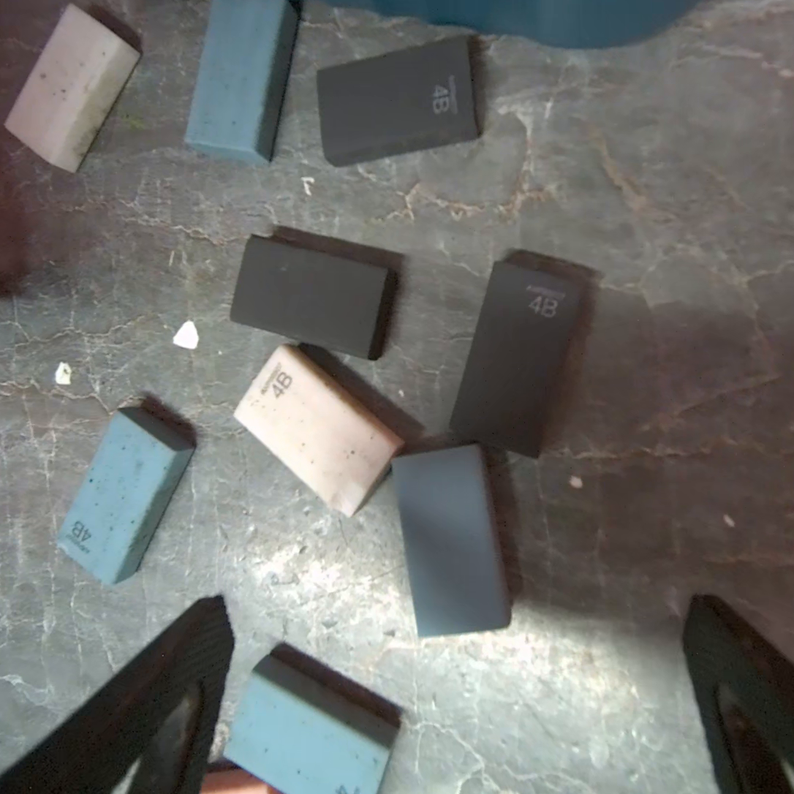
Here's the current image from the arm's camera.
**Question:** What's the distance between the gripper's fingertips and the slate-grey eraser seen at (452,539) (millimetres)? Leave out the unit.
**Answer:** 35

